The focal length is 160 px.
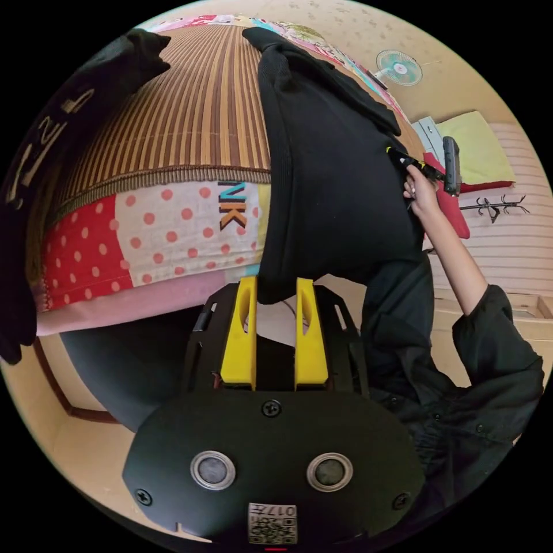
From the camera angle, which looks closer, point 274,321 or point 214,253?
point 214,253

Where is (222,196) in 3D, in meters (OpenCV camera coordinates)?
(-0.060, -0.090, 0.151)

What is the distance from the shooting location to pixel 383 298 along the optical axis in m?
0.530

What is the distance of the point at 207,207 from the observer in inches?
5.81

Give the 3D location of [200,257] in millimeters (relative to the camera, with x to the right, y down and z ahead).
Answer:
(-89, -28, 170)

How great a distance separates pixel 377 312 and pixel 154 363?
624 millimetres

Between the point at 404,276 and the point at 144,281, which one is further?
the point at 404,276

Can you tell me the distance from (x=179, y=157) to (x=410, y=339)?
686 mm

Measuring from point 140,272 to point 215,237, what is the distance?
0.300 ft

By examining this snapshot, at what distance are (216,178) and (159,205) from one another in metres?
0.065

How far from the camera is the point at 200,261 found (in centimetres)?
17.3

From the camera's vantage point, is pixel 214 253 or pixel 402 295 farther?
pixel 402 295

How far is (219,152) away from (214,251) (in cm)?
11.5

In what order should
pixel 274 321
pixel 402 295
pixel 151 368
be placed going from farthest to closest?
1. pixel 274 321
2. pixel 402 295
3. pixel 151 368

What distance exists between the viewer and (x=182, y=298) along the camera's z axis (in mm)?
186

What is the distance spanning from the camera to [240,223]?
0.173 meters

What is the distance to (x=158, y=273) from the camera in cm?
15.0

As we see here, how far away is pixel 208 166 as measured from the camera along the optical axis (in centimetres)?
13.5

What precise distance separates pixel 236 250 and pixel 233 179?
0.271ft

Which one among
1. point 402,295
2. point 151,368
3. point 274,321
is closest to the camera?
point 151,368

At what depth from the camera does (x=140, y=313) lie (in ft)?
0.497

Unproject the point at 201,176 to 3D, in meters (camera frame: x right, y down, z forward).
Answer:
(-0.079, -0.107, 0.134)

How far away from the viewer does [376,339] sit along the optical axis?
1.553 ft
